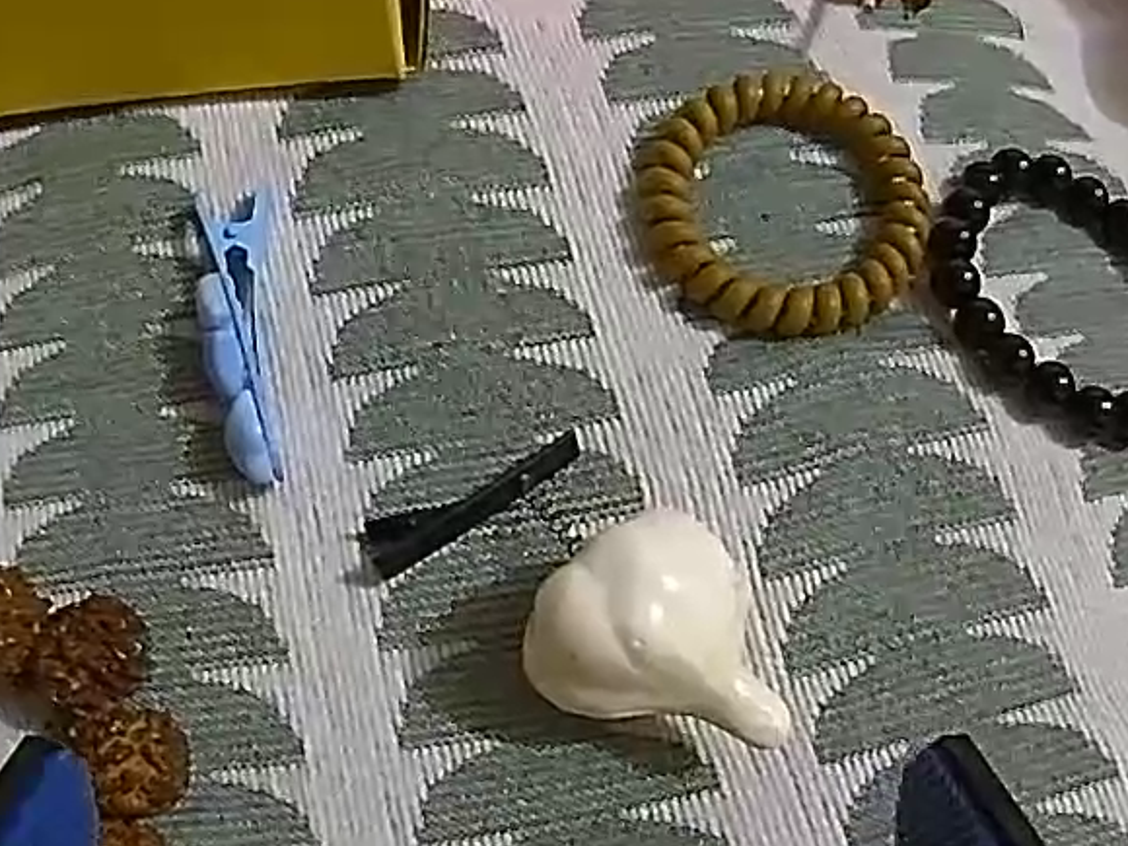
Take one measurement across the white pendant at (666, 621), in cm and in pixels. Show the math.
Actual size ≈ 3.1 cm
Edge pixels: (651, 718), (685, 512)
Apparent size = √((685 - 651)² + (718 - 512)²) = 209 px
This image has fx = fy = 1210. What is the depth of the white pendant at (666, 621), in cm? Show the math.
Distance from the camera = focal length · actual size / apparent size = 1210 · 3.1 / 209 = 17.9 cm
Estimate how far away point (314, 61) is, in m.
0.224
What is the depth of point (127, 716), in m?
0.177
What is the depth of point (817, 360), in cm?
21.3
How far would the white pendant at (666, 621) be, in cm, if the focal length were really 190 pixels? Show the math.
Distance from the camera = focal length · actual size / apparent size = 190 · 3.1 / 209 = 2.8 cm
